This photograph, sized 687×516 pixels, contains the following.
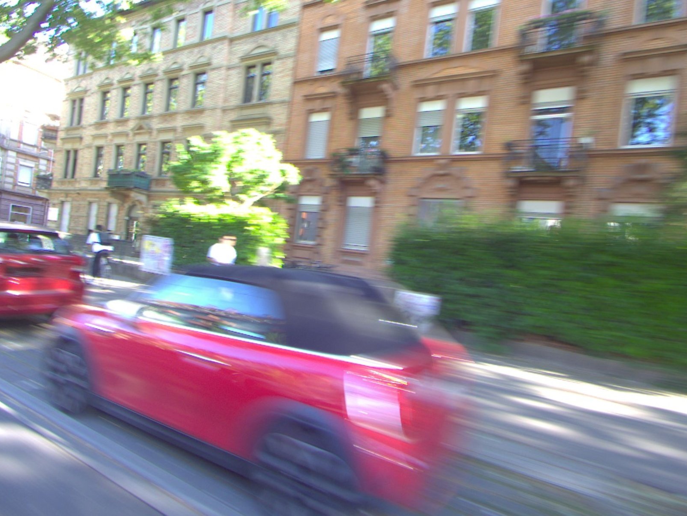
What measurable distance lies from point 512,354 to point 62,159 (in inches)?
1299

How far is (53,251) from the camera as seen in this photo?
6.40m

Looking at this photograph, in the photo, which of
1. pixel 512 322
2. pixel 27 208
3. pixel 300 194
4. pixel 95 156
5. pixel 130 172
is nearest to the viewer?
pixel 512 322

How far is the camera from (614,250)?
768cm

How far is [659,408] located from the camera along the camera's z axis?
20.1 ft

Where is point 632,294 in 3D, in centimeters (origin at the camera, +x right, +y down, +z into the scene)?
(500, 61, 758)

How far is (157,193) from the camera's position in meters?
23.6

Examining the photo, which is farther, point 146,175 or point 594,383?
point 146,175

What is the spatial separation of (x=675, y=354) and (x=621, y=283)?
1.34 m

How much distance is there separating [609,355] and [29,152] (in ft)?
164

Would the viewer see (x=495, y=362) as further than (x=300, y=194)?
No

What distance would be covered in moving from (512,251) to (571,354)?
6.99ft

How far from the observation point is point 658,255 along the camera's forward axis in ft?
24.0

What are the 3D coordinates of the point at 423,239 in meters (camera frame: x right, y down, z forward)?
(1.74, -0.38, 9.38)

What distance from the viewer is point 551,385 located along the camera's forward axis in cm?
662

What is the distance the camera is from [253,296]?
2851 mm

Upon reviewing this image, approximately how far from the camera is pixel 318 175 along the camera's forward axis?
18692 millimetres

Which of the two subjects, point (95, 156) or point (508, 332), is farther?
point (95, 156)

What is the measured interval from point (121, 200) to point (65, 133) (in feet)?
31.2

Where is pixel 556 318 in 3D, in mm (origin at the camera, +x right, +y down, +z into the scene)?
(3964, 1090, 8093)

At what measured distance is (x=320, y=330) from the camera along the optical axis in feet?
8.50

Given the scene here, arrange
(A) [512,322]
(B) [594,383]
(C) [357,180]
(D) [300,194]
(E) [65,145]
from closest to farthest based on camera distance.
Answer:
1. (B) [594,383]
2. (A) [512,322]
3. (C) [357,180]
4. (D) [300,194]
5. (E) [65,145]

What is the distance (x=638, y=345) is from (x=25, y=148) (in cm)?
5023
